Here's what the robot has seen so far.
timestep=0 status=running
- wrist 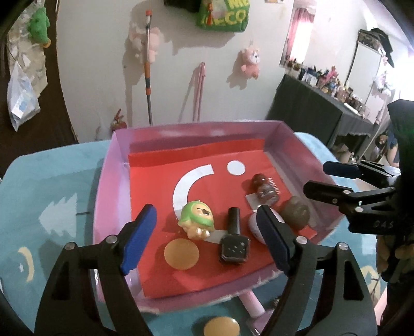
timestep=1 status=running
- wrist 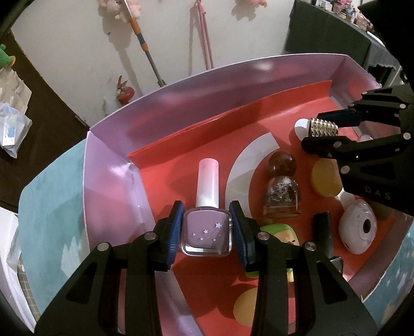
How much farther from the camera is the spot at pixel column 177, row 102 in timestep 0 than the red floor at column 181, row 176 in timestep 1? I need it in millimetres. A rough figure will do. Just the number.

993

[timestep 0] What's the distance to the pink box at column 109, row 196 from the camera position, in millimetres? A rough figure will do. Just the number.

157

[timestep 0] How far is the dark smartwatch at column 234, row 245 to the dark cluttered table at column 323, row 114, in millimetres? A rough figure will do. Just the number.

1176

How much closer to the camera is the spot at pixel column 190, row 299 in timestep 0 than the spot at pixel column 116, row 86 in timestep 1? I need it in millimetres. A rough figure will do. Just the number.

767

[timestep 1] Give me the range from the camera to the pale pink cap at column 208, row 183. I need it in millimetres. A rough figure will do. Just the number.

121

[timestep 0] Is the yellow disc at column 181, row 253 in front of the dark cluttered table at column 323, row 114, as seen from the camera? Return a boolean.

True

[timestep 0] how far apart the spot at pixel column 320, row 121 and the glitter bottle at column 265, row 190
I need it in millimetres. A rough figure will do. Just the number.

1082

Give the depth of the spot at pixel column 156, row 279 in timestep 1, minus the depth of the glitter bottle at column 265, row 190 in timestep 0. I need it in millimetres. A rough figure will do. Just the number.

-122

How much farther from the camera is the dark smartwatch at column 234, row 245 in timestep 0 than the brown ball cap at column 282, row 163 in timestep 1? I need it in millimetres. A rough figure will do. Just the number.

46

